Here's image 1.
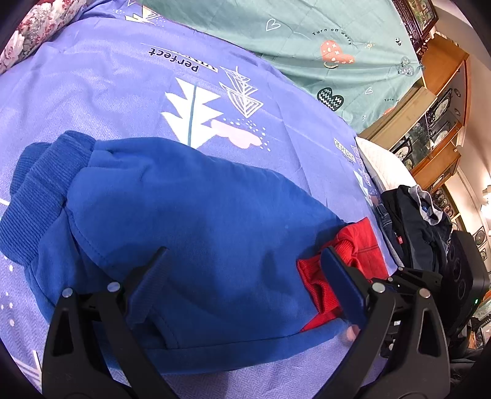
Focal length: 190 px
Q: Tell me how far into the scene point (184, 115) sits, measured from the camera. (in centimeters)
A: ~23.4 cm
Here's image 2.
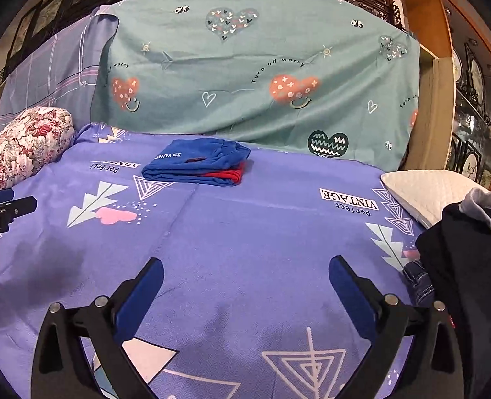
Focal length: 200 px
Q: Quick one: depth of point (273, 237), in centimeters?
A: ~30.9 cm
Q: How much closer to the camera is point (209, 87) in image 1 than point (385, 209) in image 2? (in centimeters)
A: 13.1 cm
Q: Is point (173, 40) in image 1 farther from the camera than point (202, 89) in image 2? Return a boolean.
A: false
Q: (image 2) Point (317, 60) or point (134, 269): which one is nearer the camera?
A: point (134, 269)
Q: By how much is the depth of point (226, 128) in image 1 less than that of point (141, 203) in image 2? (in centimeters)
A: 7.0 cm
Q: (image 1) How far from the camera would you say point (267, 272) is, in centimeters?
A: ~15.6 cm
